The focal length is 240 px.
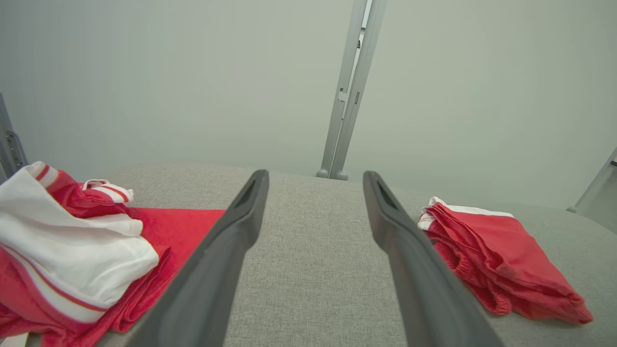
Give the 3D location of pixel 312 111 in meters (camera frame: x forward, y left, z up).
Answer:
(0.700, -0.014, 0.159)

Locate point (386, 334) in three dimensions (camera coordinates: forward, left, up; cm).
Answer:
(20.8, -7.1, -15.4)

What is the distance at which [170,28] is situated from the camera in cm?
59.4

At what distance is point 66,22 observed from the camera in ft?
1.88

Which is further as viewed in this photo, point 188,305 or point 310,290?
point 310,290

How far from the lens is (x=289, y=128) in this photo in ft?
2.37

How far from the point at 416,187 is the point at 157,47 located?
0.89 meters

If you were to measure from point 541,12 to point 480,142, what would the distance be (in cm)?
37.5

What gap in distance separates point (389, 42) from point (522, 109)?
47.8 cm

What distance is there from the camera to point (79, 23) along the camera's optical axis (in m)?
0.58

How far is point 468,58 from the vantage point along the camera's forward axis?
642 millimetres

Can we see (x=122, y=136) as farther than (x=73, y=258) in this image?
Yes

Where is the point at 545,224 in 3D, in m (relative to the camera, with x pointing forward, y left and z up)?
(0.439, -0.463, -0.118)

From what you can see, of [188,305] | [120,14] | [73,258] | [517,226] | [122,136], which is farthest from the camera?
[122,136]

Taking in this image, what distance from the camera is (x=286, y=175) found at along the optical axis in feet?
1.52

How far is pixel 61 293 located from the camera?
0.509 ft

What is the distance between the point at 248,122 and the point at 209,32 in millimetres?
250

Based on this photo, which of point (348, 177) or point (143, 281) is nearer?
point (143, 281)

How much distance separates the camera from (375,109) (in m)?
0.70

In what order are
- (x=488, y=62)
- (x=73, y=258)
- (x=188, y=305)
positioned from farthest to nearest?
1. (x=488, y=62)
2. (x=73, y=258)
3. (x=188, y=305)

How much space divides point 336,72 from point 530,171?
769 millimetres

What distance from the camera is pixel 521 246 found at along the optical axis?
26.1 cm

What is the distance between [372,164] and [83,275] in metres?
0.73
